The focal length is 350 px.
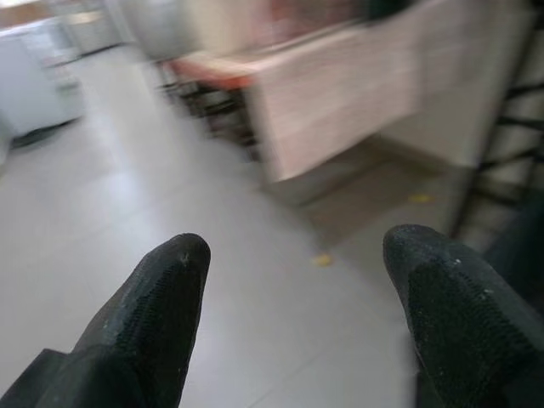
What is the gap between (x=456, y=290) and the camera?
0.070m

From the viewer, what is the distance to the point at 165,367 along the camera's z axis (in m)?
0.067

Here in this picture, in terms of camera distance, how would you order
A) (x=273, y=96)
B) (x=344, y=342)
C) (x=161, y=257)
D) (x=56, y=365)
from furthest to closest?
(x=344, y=342) > (x=273, y=96) > (x=161, y=257) > (x=56, y=365)

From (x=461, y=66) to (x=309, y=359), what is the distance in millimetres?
776

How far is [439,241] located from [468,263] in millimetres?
11

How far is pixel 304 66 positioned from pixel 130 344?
573 millimetres

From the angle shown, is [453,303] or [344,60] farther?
[344,60]

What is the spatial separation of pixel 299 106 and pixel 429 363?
1.835ft

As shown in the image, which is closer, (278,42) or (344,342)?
(278,42)

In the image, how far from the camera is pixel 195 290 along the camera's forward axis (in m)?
0.087

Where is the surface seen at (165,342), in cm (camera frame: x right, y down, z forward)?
(-2.2, 2.7, 6.8)

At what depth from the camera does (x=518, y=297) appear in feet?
0.208

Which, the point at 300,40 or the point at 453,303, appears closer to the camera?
the point at 453,303

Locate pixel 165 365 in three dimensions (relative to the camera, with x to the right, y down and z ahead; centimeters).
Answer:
(-2.2, 3.2, 6.7)

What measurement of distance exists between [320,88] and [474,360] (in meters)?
0.588

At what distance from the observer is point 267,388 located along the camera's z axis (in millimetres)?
780

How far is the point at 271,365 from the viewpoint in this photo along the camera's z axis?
81.2 centimetres

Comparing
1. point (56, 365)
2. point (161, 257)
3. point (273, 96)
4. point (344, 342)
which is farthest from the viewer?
point (344, 342)

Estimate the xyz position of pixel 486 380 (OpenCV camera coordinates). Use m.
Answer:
(0.037, 0.031, 0.060)

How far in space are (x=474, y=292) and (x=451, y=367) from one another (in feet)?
0.052

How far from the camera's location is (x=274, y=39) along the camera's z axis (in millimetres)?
570

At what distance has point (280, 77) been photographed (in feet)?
1.823

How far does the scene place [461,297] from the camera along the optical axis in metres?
0.068
